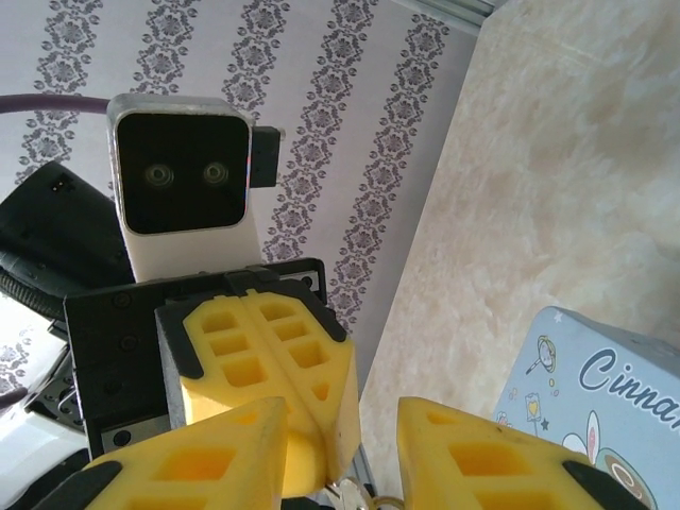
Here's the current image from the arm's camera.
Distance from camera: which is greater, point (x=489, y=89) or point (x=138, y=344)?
point (x=489, y=89)

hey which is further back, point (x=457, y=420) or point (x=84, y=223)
point (x=84, y=223)

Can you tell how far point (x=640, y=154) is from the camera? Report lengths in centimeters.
29.6

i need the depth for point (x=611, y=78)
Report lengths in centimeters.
34.6

